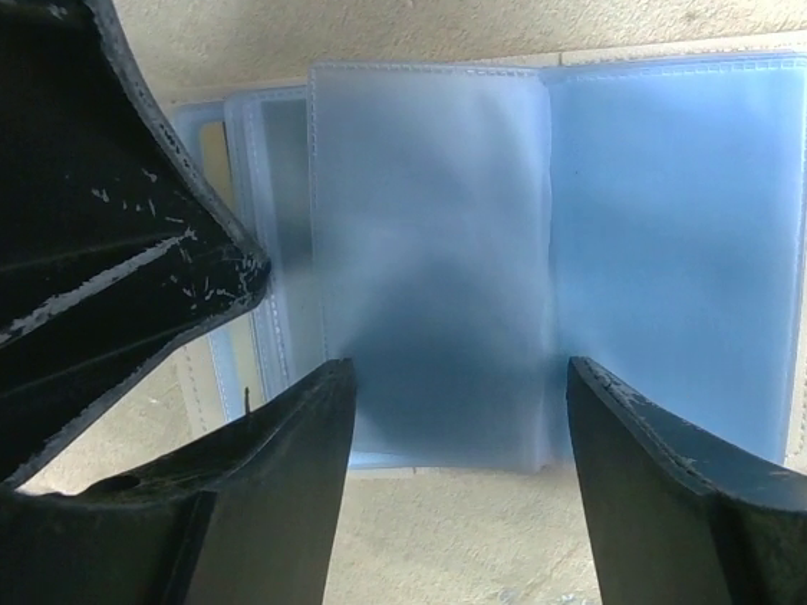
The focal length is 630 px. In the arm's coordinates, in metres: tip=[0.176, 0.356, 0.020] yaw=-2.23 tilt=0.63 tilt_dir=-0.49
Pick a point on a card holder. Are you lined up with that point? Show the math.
Card holder: at (679, 232)
Spot straight below the gripper: (460, 379)
Error right in the image ~ 0.049 m
Error up in the image ~ 0.036 m
Image right, in the arm's axes = (cos(yaw), sin(yaw)) = (cos(-2.23), sin(-2.23)) = (-0.612, -0.790)
Image up, in the arm's axes = (-sin(yaw), cos(yaw)) = (0.790, -0.612)
Move = error right * image right + error up * image up = 0.049 * (-0.612, -0.790) + 0.036 * (0.790, -0.612) = (-0.002, -0.061) m
New position = tip + move = (0.176, 0.356) + (-0.002, -0.061) = (0.174, 0.295) m
Length of the move = sqrt((-0.002)**2 + (-0.061)**2) = 0.061 m
Lined up (within 0.02 m)? 0.061 >= 0.02, so no
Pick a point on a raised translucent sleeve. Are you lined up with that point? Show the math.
Raised translucent sleeve: at (428, 232)
Spot straight below the gripper: (460, 379)
Error right in the image ~ -0.006 m
Error up in the image ~ 0.036 m
Image right, in the arm's axes = (cos(yaw), sin(yaw)) = (cos(-2.23), sin(-2.23)) = (-0.612, -0.790)
Image up, in the arm's axes = (-sin(yaw), cos(yaw)) = (0.790, -0.612)
Move = error right * image right + error up * image up = -0.006 * (-0.612, -0.790) + 0.036 * (0.790, -0.612) = (0.032, -0.017) m
New position = tip + move = (0.176, 0.356) + (0.032, -0.017) = (0.208, 0.339) m
Length of the move = sqrt(0.032**2 + (-0.017)**2) = 0.036 m
Lined up (within 0.02 m)? 0.036 >= 0.02, so no
